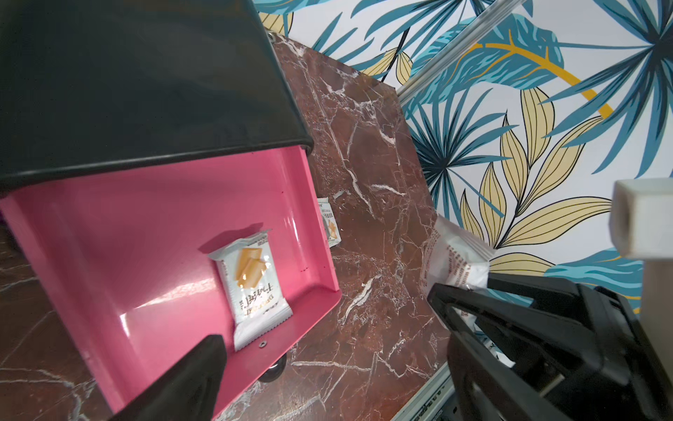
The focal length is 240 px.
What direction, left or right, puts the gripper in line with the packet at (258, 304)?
left
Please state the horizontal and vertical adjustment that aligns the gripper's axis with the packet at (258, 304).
6.5 centimetres left, then 6.9 centimetres down
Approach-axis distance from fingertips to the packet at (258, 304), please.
8.2 centimetres
